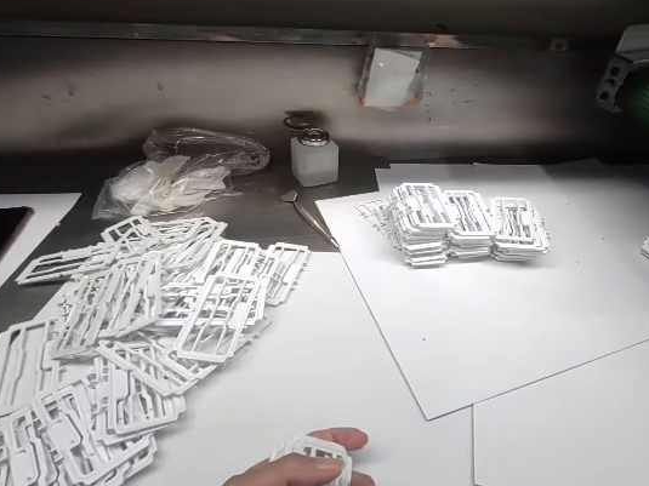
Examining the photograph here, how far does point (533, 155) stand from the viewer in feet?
1.823

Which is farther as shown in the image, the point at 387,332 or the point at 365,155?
the point at 365,155

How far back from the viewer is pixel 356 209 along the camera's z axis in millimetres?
487

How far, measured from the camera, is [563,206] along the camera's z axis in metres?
0.488

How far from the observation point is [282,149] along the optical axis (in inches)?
20.85

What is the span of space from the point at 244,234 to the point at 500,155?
411 millimetres

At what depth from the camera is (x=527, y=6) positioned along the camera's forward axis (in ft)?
1.331

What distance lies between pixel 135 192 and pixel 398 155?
0.359 m

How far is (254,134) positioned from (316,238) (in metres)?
0.214

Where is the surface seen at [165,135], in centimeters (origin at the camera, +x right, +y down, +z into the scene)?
(-20.6, -18.4, 48.9)

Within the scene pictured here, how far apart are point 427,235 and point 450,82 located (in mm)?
273

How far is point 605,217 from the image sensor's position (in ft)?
1.545

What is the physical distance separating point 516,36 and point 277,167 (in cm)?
41.5

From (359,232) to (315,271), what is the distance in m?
0.084

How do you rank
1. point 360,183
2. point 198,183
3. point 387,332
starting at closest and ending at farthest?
point 387,332
point 198,183
point 360,183

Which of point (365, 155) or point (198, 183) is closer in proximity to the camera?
point (198, 183)

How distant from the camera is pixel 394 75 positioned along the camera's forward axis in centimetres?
37.9

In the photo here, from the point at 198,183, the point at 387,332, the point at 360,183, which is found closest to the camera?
the point at 387,332

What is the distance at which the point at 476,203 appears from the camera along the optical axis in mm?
420

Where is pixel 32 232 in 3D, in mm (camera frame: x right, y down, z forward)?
(-327, -19, 471)

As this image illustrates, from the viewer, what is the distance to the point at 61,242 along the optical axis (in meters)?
0.457

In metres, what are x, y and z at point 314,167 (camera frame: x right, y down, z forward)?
(-0.013, -0.133, 0.497)
